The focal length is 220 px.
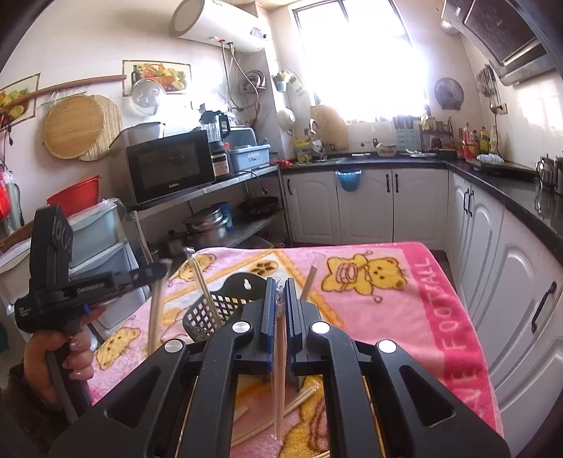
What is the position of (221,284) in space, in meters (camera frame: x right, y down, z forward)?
(-0.162, 0.145, 0.576)

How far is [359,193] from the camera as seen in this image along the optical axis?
1.422 metres

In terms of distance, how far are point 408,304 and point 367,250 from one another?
0.845ft

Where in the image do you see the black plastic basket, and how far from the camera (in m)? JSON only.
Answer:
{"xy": [221, 308], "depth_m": 0.337}

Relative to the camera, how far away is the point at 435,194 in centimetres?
113.9

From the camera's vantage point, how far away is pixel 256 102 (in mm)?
1693

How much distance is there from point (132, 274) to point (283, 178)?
158.5cm

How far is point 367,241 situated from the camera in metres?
1.545

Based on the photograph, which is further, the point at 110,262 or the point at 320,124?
the point at 320,124

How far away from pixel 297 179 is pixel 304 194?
132mm

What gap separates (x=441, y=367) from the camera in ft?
0.675

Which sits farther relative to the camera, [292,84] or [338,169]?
[292,84]

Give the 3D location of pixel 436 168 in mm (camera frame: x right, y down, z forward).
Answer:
(1011, -408, 1073)

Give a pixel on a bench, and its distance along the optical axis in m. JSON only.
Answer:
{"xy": [405, 317], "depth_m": 0.337}

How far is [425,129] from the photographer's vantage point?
4.362 ft

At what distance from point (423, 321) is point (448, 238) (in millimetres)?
1175

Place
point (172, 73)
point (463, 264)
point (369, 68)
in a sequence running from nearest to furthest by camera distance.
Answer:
point (463, 264), point (172, 73), point (369, 68)

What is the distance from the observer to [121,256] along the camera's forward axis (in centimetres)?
72.4

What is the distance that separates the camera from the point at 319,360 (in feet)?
0.218
